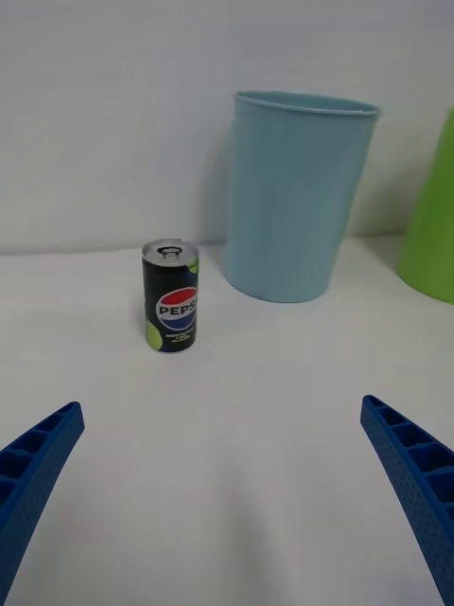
The light blue bin near 294,200 appears at a camera distance of 395mm.
In terms of distance to the camera, between the aluminum can and the bright green bin near 430,228 the larger belongs to the bright green bin.
For the light blue bin near 294,200, the width is 145mm.
Along its longest axis, the light blue bin near 294,200 measures 265mm.
